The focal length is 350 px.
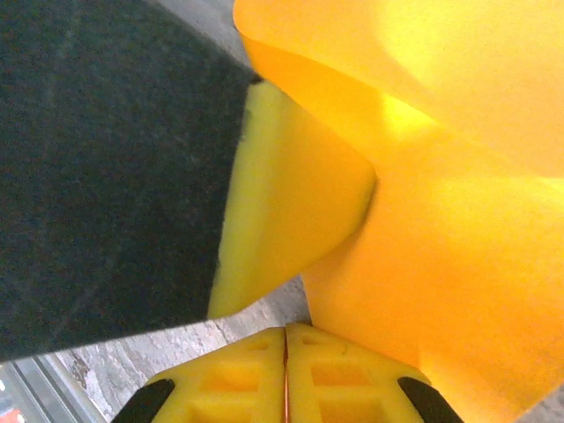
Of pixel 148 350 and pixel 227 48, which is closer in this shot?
pixel 227 48

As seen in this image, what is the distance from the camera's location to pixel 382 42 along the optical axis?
71 millimetres

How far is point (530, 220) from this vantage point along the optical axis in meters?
0.061

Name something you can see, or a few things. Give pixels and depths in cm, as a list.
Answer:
- paper (458,264): 6.7 cm

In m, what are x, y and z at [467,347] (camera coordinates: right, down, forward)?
(0.037, 0.027, 0.068)

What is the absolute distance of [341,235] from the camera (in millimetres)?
70

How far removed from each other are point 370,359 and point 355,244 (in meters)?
0.024

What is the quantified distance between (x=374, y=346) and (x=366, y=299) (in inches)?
0.44

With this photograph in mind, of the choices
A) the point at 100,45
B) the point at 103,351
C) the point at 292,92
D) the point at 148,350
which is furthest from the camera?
the point at 103,351

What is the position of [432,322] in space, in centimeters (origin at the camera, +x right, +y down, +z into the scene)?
(3.1, 2.3, 7.1)

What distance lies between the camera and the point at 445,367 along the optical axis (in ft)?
0.231

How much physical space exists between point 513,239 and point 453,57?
0.036m

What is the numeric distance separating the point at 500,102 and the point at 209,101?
0.053m

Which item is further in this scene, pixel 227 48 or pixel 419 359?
pixel 227 48

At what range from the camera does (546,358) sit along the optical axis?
0.062 meters

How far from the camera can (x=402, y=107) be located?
71mm

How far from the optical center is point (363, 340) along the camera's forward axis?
0.079 metres

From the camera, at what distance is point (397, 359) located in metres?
0.075
